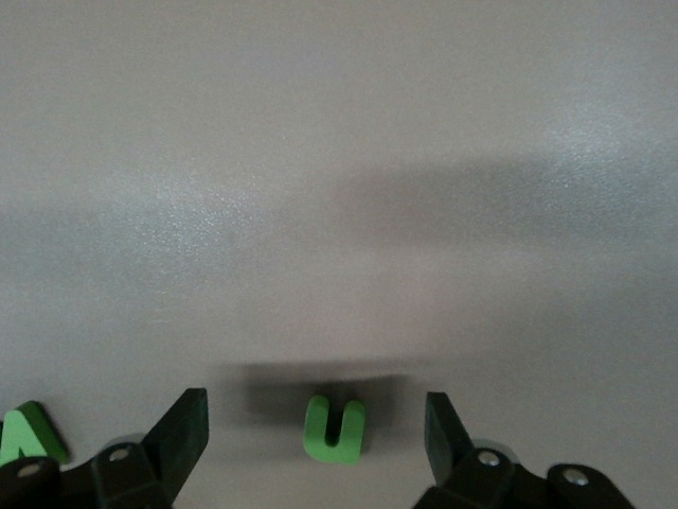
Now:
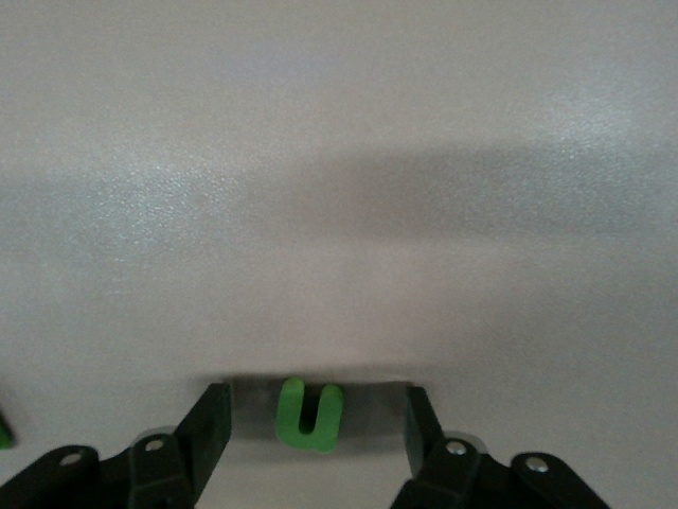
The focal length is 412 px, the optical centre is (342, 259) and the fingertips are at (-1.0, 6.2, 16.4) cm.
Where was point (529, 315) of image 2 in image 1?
[534, 332]
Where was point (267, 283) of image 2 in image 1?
[287, 297]
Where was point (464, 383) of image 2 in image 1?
[479, 392]
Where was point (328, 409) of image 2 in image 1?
[352, 424]
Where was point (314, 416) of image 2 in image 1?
[339, 430]
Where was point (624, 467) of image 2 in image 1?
[635, 475]
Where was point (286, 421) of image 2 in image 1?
[313, 434]
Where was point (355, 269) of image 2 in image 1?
[370, 282]
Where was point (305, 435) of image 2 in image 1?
[331, 447]
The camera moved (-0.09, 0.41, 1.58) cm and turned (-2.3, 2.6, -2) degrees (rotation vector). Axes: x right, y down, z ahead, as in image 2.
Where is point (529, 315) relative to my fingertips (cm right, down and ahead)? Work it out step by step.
Match in image 1: (534, 332)
Lens distortion: small
Corrected for the turn = (534, 332) rotated by (2.3, -2.6, 2) degrees = (508, 320)
Disparity in x = 508 − 529 = -21 px
Pixels from centre = 508 − 342 = 166 px
Depth = (focal length × move right − pixels from centre × move ahead) ÷ disparity = (412 × (-0.09) − 166 × 1.58) ÷ (-21) = (-37.08 − 262.28) ÷ (-21) = -299.36 ÷ (-21) = 14.3 cm
Right of the camera = (x − centre x) × depth ÷ focal length = (529 − 342) × 14.3 ÷ 412 = 6.5 cm
Down from the camera = (y − centre y) × depth ÷ focal length = (315 − 259) × 14.3 ÷ 412 = 1.9 cm
From the fingertips = (right, down, depth) − fingertips = (6.5, 1.9, 14.3) − (-1.0, 6.2, 16.4) = (7.5, -4.3, -2.1) cm
Would the fingertips close on that exact spot? no
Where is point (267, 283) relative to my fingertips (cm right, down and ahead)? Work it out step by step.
Match in image 1: (287, 297)
Lens distortion: small
Corrected for the turn = (287, 297) rotated by (2.3, -2.6, 2) degrees = (267, 278)
Disparity in y = 278 − 283 = -5 px, too small to triangulate
Estimated depth ≈ 15.0 cm
Right of the camera = (x − centre x) × depth ÷ focal length = (267 − 342) × 15.0 ÷ 412 = -2.7 cm
Down from the camera = (y − centre y) × depth ÷ focal length = (283 − 259) × 15.0 ÷ 412 = 0.9 cm
From the fingertips = (right, down, depth) − fingertips = (-2.7, 0.9, 15.0) − (-1.0, 6.2, 16.4) = (-1.7, -5.3, -1.4) cm
Would the fingertips close on that exact spot? no
